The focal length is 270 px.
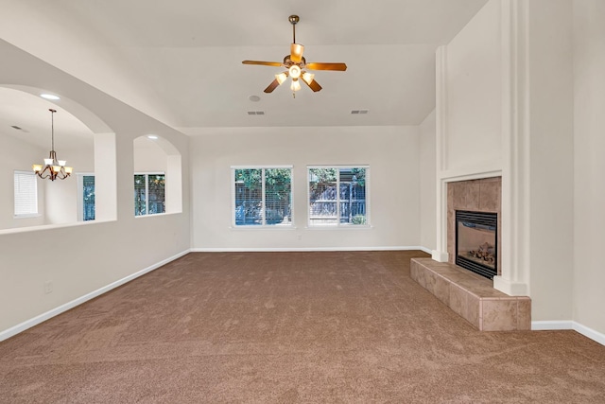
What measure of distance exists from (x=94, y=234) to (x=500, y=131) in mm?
5077

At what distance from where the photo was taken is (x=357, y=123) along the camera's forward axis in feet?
21.0

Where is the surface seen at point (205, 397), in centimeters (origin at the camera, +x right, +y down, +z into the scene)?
(-62, 126, 174)

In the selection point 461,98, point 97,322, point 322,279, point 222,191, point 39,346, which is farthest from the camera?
point 222,191

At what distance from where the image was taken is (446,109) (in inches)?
154

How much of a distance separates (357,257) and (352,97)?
3.31m

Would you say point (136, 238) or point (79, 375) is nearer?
point (79, 375)

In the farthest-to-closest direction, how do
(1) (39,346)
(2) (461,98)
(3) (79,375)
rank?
1. (2) (461,98)
2. (1) (39,346)
3. (3) (79,375)

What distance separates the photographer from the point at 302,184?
6.60 meters

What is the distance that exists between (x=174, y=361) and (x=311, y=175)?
5.05 metres

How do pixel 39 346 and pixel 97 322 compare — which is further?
pixel 97 322

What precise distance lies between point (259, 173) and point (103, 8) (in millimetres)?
3962

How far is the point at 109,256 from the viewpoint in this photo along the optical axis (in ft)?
12.7

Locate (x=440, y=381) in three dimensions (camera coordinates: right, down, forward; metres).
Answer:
(0.95, 1.24, 1.87)

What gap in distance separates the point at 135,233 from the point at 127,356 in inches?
107

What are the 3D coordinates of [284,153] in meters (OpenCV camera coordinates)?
(-0.45, -1.17, 6.57)

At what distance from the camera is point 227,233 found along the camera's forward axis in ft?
21.7

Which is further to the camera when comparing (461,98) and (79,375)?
(461,98)

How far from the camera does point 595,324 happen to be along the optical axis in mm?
2414

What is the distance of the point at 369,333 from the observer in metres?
2.54

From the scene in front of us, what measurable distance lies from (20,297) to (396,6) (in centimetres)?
530

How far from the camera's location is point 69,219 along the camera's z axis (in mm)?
7484

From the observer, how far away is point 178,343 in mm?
2391
